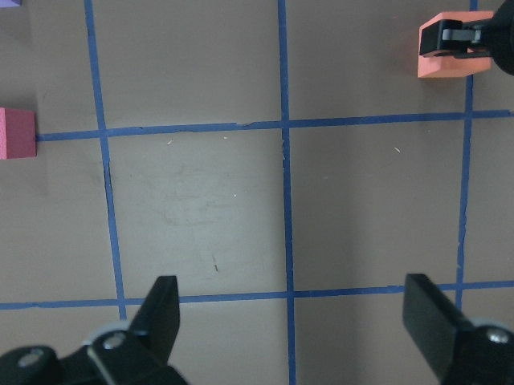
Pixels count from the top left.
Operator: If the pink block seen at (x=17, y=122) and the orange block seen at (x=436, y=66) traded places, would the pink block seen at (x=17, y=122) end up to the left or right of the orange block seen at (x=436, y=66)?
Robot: right
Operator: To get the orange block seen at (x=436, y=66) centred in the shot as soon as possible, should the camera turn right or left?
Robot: right
